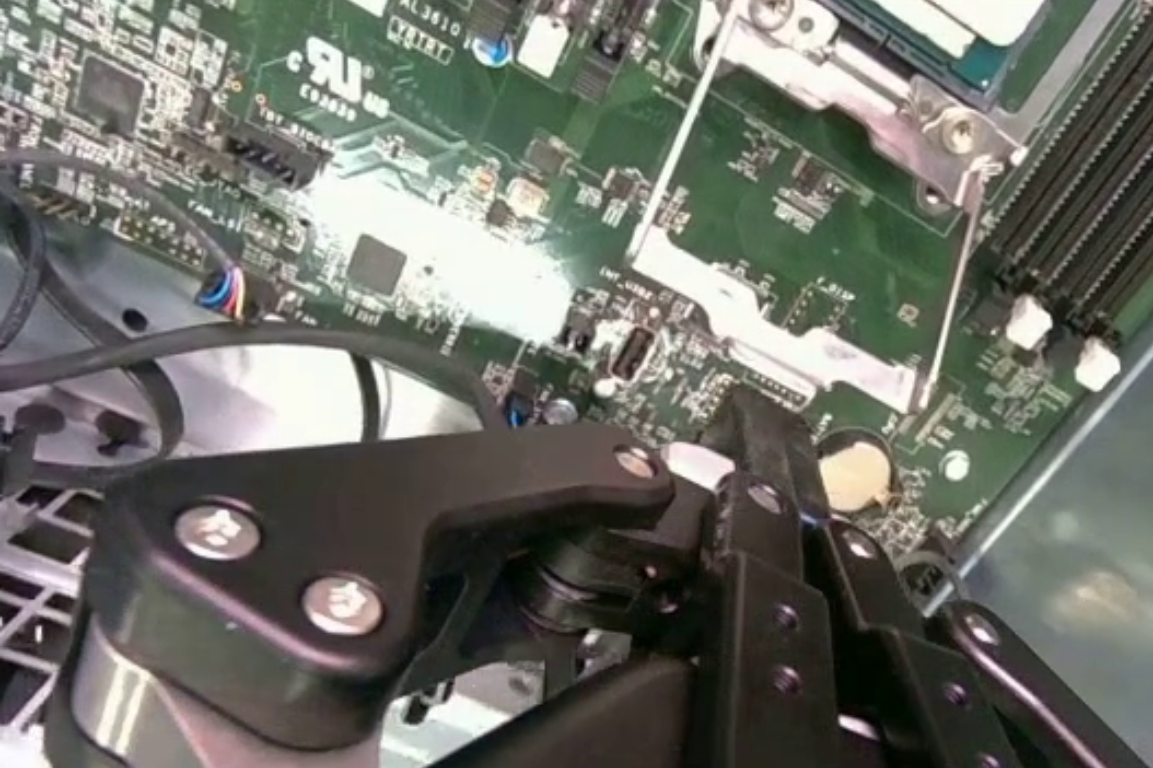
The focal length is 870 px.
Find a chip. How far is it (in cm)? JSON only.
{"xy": [110, 99], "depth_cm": 17.5}
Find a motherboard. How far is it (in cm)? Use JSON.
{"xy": [898, 200], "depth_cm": 19.2}
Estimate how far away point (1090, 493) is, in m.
0.20
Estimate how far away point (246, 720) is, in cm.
6.6
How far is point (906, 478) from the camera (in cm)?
22.8
